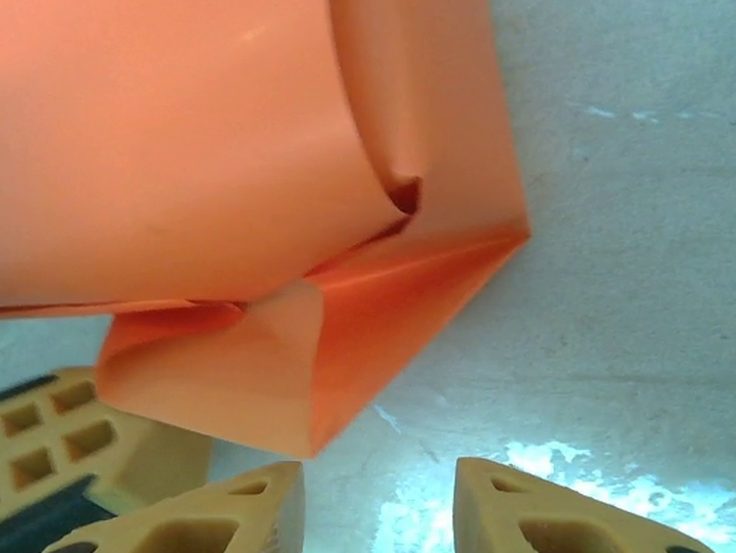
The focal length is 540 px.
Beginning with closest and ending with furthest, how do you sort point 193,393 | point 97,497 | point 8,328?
1. point 97,497
2. point 193,393
3. point 8,328

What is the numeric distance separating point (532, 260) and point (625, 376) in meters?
0.036

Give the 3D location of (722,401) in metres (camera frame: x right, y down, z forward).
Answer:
(0.080, 0.028, 0.118)

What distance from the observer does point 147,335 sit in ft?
0.493

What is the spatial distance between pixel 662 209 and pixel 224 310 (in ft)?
0.380

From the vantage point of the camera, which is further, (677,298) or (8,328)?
(8,328)

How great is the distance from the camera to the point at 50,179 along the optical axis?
0.101m

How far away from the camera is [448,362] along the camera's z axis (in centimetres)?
14.7

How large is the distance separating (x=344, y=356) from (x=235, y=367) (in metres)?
0.029

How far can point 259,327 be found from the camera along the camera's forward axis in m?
0.145

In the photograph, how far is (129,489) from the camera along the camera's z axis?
11.4 cm

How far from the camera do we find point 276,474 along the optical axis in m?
0.084

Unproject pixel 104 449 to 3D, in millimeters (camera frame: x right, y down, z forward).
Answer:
(-63, 41, 128)

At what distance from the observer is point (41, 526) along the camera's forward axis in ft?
0.341

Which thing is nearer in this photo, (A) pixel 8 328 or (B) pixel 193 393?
(B) pixel 193 393

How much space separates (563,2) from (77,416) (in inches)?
6.06

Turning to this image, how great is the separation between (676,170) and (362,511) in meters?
0.125

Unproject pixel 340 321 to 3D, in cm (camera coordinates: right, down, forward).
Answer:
(-0.7, 1.1, 13.6)

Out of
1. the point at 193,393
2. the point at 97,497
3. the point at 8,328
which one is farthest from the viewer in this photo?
the point at 8,328

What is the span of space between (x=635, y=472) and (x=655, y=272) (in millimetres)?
48

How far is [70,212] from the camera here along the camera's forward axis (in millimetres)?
103

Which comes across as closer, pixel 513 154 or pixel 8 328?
pixel 513 154

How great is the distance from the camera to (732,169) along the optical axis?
0.381 ft
